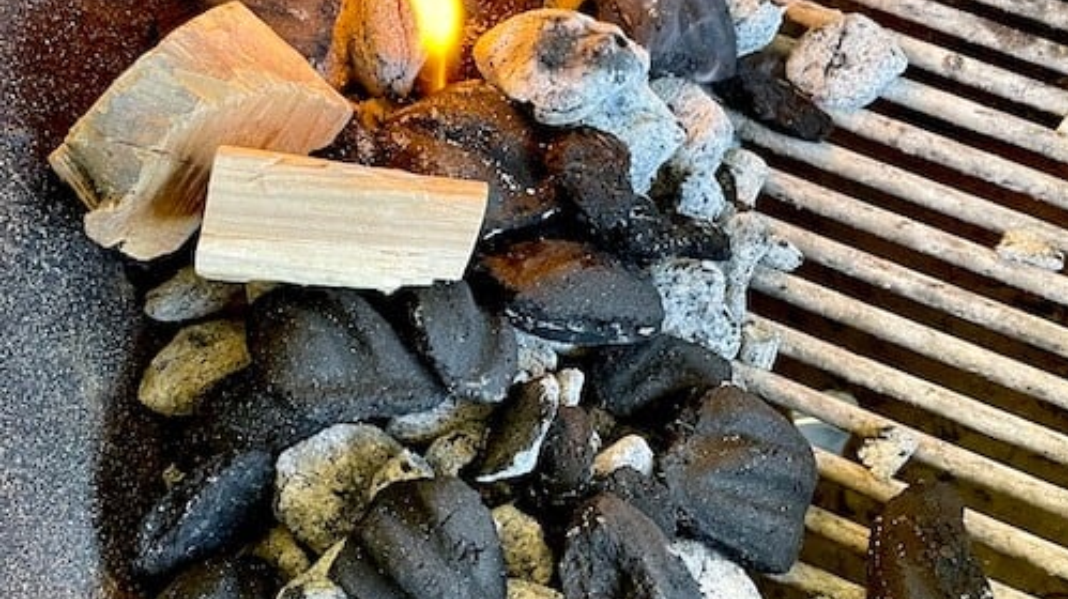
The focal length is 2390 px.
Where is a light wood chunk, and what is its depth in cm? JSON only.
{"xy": [189, 127], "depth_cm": 55.5}
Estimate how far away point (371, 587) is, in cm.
56.1
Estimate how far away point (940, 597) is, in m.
0.614
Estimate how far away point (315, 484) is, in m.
0.581
